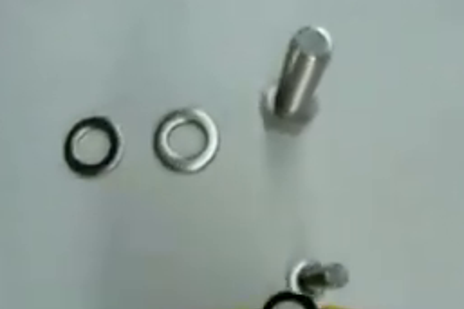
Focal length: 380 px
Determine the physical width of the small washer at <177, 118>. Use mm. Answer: around 35 millimeters
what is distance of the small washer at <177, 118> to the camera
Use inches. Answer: around 8.3 inches
